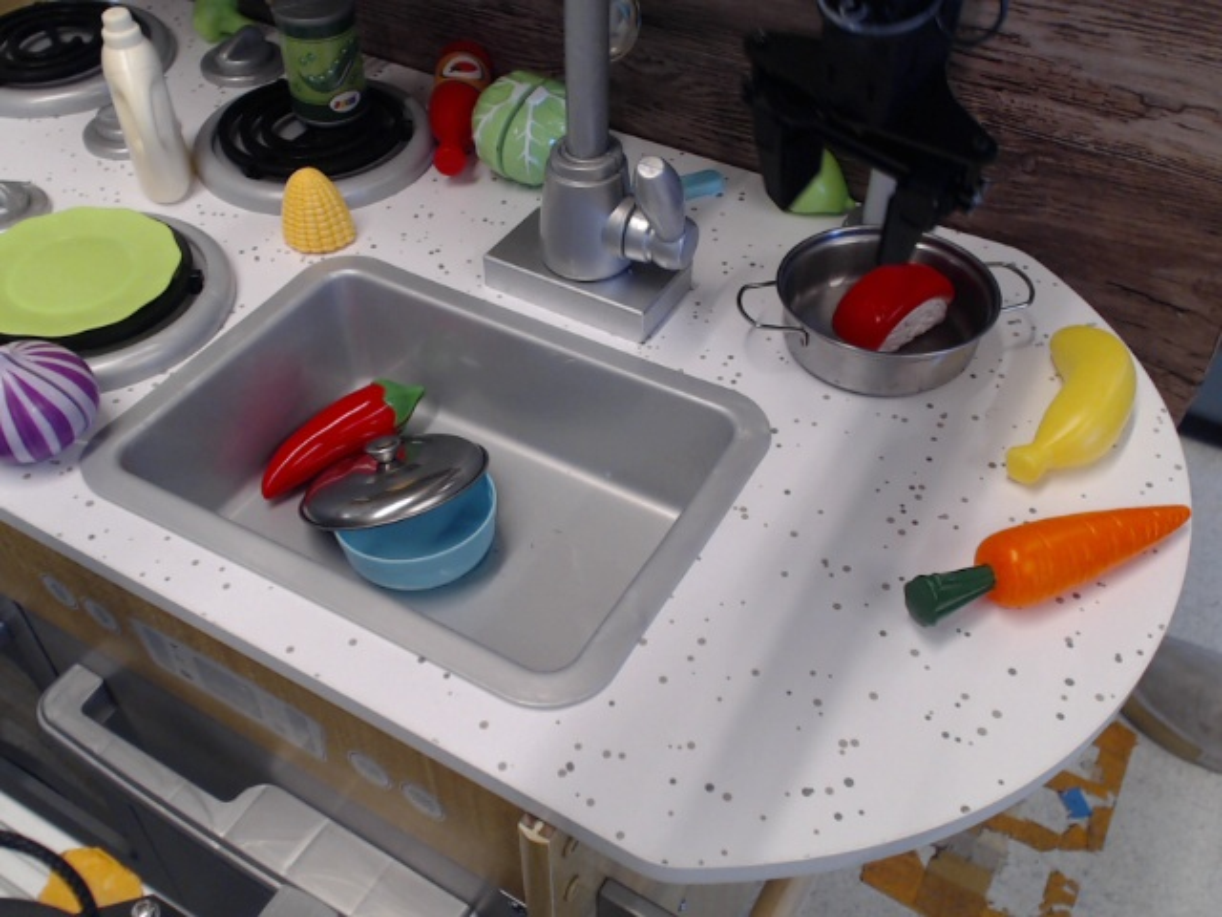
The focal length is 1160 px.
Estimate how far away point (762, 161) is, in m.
0.457
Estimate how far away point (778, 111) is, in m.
0.432
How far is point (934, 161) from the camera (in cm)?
40.8
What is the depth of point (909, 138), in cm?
40.0
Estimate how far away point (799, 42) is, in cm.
42.6
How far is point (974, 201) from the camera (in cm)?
41.3
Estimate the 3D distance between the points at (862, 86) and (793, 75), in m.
0.034
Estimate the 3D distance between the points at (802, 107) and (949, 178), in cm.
6.2
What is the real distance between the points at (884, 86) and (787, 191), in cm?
8.9
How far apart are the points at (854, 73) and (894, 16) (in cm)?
3.2
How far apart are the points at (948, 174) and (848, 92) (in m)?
0.046
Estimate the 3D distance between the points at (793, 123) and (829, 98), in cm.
3.1
